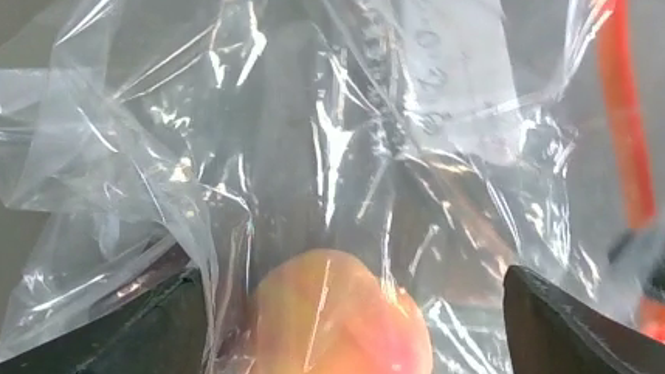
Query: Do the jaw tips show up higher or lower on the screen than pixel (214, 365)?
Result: Higher.
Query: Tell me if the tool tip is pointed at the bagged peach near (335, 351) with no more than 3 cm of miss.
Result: No.
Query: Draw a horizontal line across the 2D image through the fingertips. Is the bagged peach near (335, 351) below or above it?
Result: Below.
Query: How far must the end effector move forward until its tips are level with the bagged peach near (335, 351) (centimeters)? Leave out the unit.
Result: 1.6
